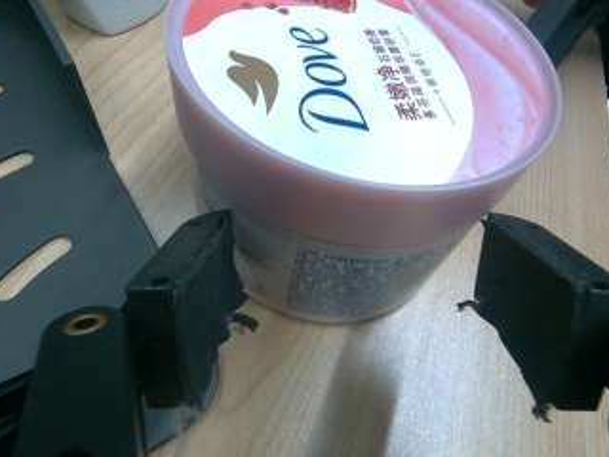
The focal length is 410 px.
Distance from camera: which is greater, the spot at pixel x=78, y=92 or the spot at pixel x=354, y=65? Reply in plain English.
The farther one is the spot at pixel x=78, y=92.

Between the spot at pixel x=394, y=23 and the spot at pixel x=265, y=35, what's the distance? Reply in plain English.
I get 1.4 inches.

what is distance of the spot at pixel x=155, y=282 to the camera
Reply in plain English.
2.6 inches from the camera.

